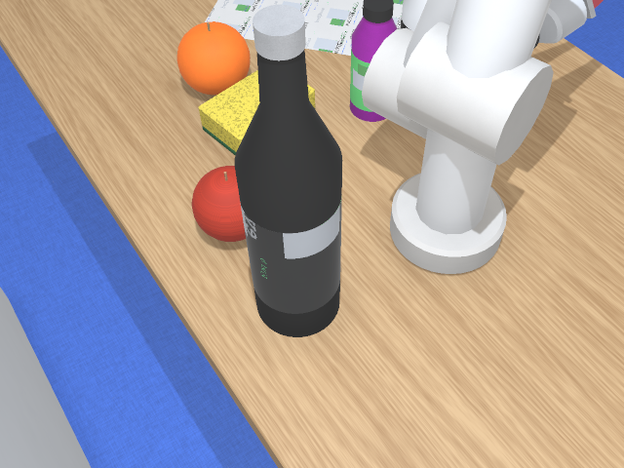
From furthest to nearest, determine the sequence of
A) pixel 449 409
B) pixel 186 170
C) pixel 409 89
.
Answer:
pixel 186 170 → pixel 449 409 → pixel 409 89

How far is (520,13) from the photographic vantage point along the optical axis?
0.47 m

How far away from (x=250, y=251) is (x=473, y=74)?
213 mm

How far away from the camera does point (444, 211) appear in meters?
0.62

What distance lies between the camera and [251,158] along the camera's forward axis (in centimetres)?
46.7

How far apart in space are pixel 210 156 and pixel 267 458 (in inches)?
25.51

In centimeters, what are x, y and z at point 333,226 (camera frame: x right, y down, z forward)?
(1.6, -0.5, 51.9)

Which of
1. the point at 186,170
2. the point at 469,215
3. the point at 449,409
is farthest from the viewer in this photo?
the point at 186,170

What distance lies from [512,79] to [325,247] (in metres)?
0.18

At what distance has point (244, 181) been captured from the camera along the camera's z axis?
1.568 feet

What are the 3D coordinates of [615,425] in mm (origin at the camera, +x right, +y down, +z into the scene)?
(243, 154, 562)

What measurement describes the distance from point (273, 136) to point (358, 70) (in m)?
0.31

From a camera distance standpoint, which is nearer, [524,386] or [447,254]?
[524,386]

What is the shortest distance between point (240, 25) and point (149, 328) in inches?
27.03

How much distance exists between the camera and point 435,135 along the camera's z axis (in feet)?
1.84

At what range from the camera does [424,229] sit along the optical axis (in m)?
0.64

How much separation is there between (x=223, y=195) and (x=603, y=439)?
376mm

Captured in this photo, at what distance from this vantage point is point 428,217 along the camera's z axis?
0.64 meters

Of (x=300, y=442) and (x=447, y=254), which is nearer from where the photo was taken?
(x=300, y=442)

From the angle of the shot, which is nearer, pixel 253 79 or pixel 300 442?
pixel 300 442

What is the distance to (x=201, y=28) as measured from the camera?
76.9 centimetres

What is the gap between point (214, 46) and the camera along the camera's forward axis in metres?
0.76

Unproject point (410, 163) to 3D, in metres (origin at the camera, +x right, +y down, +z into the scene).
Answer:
(0.105, -0.075, 0.741)
